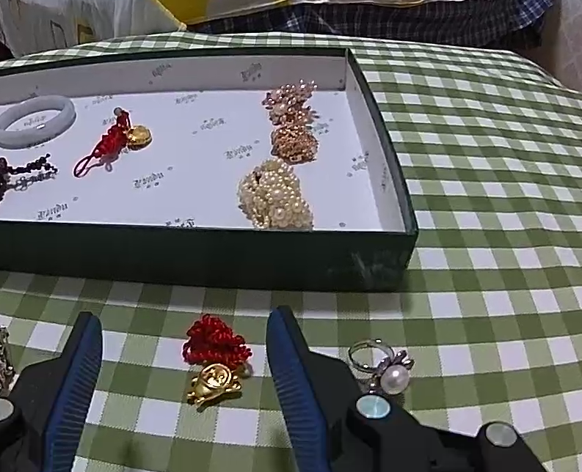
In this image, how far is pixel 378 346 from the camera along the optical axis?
0.177 m

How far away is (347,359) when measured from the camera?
172 mm

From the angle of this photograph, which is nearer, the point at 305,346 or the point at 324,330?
the point at 305,346

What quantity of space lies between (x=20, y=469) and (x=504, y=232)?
0.241 meters

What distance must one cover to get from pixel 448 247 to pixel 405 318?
0.053 metres

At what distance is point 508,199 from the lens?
9.93 inches

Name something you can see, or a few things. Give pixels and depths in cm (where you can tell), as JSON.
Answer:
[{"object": "red knot charm", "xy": [215, 358], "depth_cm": 16.3}, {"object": "dark green tray", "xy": [124, 248], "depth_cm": 17.9}, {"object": "pale bangle", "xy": [33, 124]}, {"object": "pearl ring", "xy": [381, 365]}]

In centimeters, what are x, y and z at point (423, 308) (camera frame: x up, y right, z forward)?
(-3.2, 6.0, 19.3)

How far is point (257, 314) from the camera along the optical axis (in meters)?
0.187

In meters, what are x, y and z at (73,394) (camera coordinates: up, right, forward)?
(-0.035, -0.045, 0.084)

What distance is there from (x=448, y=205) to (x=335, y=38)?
0.346m

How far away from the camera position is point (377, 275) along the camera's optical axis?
0.190 meters

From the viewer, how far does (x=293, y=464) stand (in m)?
0.140

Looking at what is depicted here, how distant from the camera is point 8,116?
30.2 centimetres

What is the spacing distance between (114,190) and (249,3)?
43.9 centimetres

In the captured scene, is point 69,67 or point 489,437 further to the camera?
point 69,67

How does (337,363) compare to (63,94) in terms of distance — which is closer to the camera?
(337,363)

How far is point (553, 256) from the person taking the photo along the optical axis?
0.715ft
